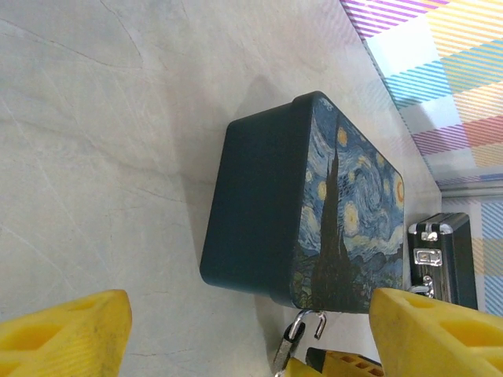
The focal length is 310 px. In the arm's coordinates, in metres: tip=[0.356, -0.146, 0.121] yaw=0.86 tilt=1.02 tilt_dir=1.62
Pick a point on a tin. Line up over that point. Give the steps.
Tin: pixel (259, 204)
Where the gripper would land: (99, 280)
Gap right in the image ~ 0.068 m
Gap up in the image ~ 0.042 m
Image right, in the arm's axes = (cos(yaw), sin(yaw)) = (cos(0.86), sin(0.86)) = (0.652, 0.758)
Image up, in the arm's axes = (-sin(yaw), cos(yaw)) = (-0.758, 0.652)
Move = gap right * image right + gap up * image up = 0.068 * (0.652, 0.758) + 0.042 * (-0.758, 0.652) = (0.013, 0.079) m
Goal = tip + move = (0.356, -0.146) + (0.013, 0.079) = (0.369, -0.067) m
Distance to move = sqrt(0.013**2 + 0.079**2) = 0.080 m
Already lined up (within 0.02 m)? 0.080 >= 0.02, so no
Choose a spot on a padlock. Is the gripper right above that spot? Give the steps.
Padlock: pixel (289, 345)
Where the gripper would land: (99, 280)
Gap right in the image ~ 0.142 m
Gap up in the image ~ -0.060 m
Image right, in the arm's axes = (cos(yaw), sin(yaw)) = (cos(0.86), sin(0.86)) = (0.652, 0.758)
Image up, in the arm's axes = (-sin(yaw), cos(yaw)) = (-0.758, 0.652)
Move = gap right * image right + gap up * image up = 0.142 * (0.652, 0.758) + (-0.060) * (-0.758, 0.652) = (0.138, 0.069) m
Goal = tip + move = (0.356, -0.146) + (0.138, 0.069) = (0.494, -0.077) m
Distance to move = sqrt(0.138**2 + 0.069**2) = 0.154 m
Lined up (within 0.02 m)? 0.154 >= 0.02, so no
